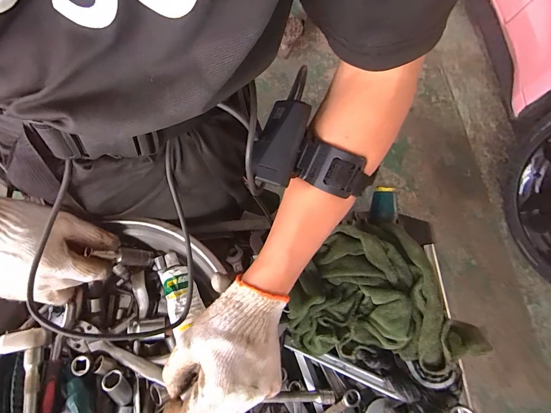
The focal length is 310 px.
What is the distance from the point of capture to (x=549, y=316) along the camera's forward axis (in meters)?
1.199

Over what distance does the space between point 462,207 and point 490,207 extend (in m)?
0.125

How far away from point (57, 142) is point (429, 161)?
138.0cm

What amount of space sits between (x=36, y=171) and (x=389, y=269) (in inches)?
13.96

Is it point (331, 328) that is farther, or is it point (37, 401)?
point (331, 328)

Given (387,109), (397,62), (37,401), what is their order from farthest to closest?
(37,401) > (387,109) > (397,62)

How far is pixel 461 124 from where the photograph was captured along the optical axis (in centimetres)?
136.3

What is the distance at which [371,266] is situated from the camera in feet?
1.228

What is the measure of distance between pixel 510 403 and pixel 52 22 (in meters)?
1.468

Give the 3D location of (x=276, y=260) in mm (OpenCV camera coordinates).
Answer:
(-1, 47, 276)

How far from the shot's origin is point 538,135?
1.113 m

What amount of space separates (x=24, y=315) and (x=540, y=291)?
1.626 metres

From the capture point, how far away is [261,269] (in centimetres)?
28.1

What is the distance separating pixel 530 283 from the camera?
129.5 cm

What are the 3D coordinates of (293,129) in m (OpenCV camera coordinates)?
(0.013, -0.061, 0.253)

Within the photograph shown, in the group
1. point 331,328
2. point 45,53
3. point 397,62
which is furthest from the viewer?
point 331,328

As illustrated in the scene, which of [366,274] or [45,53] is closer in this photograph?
[45,53]

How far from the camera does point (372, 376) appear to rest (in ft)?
1.239

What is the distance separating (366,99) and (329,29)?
58mm

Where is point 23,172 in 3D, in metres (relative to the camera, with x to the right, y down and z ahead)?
(-0.191, -0.026, 0.217)

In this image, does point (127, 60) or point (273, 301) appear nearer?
point (127, 60)

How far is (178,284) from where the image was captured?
337mm

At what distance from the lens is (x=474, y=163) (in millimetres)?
1335
